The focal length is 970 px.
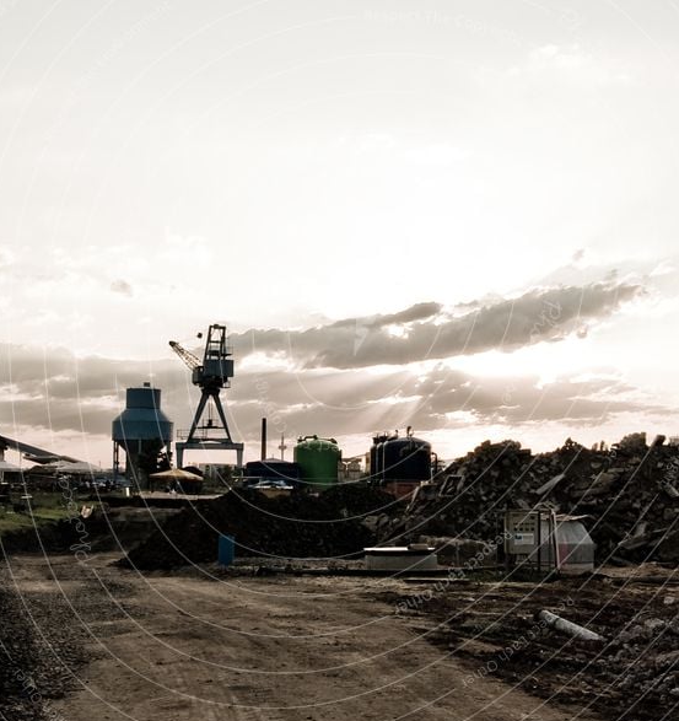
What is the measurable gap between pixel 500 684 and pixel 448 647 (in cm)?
327

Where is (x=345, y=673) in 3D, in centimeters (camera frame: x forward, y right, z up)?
(1564, 10, -503)

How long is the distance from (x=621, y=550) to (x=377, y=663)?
20.4 m

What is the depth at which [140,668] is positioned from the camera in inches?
630

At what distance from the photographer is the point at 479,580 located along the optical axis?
97.4 ft

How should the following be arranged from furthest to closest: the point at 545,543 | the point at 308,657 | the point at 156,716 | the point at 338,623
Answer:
the point at 545,543 → the point at 338,623 → the point at 308,657 → the point at 156,716

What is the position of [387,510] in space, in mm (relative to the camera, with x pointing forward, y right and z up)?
(48562, 2405, -7498)

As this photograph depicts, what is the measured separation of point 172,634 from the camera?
19.6 m

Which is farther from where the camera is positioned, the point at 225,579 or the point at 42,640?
the point at 225,579

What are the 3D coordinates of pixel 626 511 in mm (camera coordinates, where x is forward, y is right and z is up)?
(37557, 11192, -5887)

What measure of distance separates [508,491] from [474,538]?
3385mm

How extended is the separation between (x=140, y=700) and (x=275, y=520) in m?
29.9

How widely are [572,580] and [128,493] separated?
124 ft

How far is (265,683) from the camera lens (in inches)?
589

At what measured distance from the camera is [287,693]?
46.8 ft

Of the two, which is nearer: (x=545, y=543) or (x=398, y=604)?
(x=398, y=604)

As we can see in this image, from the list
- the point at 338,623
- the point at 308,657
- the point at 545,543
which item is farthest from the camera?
the point at 545,543

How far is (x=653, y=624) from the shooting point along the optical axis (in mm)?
17971

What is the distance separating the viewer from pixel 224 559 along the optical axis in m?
35.0

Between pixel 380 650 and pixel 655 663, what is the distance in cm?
489

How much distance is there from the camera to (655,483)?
3910 cm

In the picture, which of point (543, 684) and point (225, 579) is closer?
point (543, 684)

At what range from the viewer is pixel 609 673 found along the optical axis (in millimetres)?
15877
